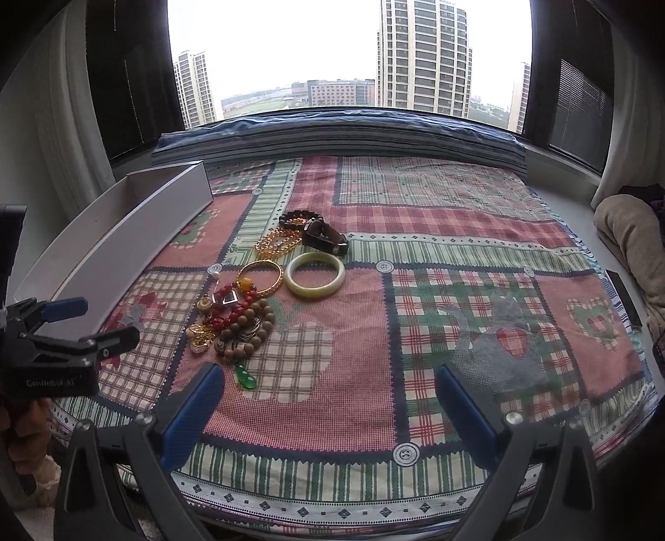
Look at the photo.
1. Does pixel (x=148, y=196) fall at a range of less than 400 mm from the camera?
no
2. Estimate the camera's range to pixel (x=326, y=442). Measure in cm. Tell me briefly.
From the lens, pixel (x=326, y=442) is about 19.5 cm away.
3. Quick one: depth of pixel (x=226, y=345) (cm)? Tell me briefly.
Pixel (x=226, y=345) is at a depth of 26.6 cm.
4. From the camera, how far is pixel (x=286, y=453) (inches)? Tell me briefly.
Measured from the camera, pixel (x=286, y=453) is 7.3 in away.
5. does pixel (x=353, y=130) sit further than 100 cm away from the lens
no
